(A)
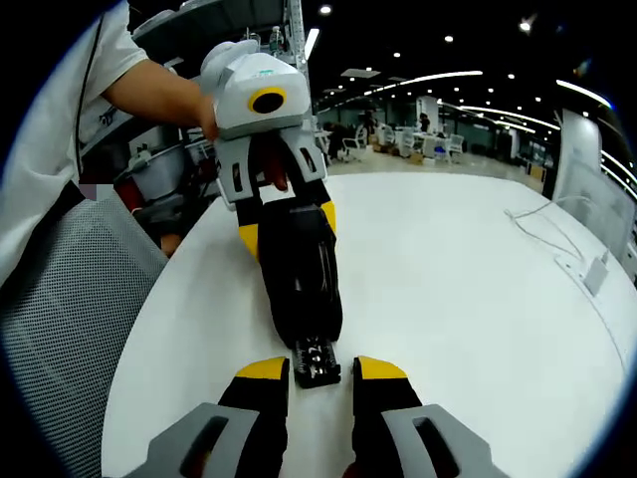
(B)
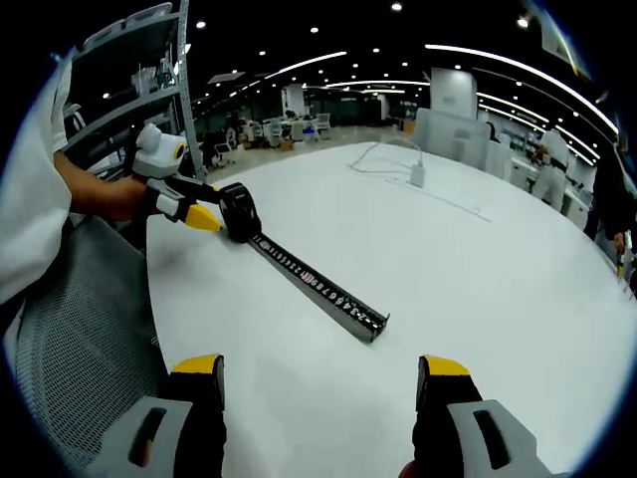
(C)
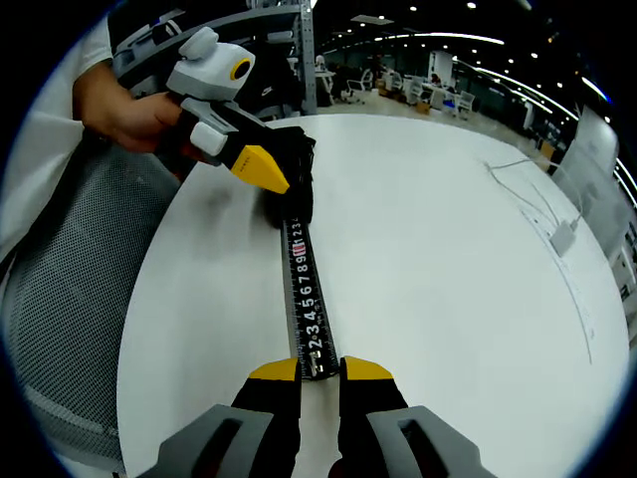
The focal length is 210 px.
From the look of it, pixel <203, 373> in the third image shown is 122 mm from the camera.
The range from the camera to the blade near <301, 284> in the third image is 154 mm.
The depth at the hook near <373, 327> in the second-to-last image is 179 mm.
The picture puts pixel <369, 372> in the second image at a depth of 158 mm.
